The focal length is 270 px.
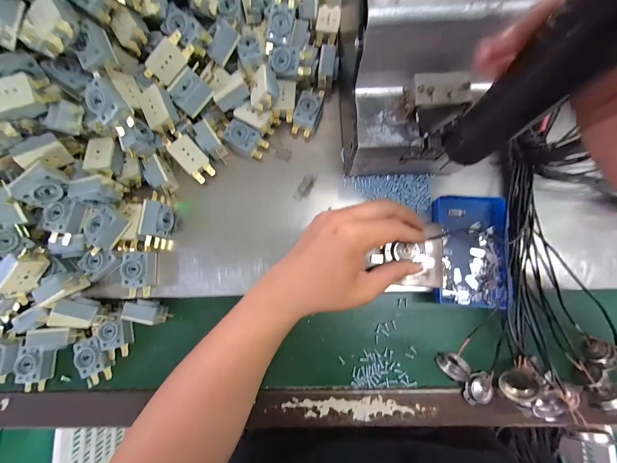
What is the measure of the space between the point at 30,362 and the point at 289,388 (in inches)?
11.02

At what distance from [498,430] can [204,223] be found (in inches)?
19.35

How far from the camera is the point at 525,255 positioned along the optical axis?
0.279 metres

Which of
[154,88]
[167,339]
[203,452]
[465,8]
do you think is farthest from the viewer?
[167,339]

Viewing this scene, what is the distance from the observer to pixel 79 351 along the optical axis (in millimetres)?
285

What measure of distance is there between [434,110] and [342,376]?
27.6 centimetres

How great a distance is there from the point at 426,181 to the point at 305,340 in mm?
225

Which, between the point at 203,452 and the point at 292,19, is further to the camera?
the point at 292,19

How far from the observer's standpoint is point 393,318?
29.9 centimetres

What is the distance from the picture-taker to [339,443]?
308 mm

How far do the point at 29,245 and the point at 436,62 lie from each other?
0.422 meters

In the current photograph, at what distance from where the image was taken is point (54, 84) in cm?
26.8

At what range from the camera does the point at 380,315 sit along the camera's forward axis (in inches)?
11.85

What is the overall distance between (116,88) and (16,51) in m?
0.085

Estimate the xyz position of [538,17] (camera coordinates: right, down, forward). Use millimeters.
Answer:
(103, -96, 119)

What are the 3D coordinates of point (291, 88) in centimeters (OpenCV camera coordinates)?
(-1.9, -16.3, 30.3)

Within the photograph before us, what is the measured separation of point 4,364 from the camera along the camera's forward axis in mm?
291

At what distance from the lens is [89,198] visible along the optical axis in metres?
0.257

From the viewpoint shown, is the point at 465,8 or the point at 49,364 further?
the point at 49,364

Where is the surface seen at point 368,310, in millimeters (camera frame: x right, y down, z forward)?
(68, 90, 303)

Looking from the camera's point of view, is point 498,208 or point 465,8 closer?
point 465,8

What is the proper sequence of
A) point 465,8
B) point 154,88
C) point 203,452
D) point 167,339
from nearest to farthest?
point 465,8 → point 203,452 → point 154,88 → point 167,339

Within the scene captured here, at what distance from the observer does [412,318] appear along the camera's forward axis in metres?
0.298
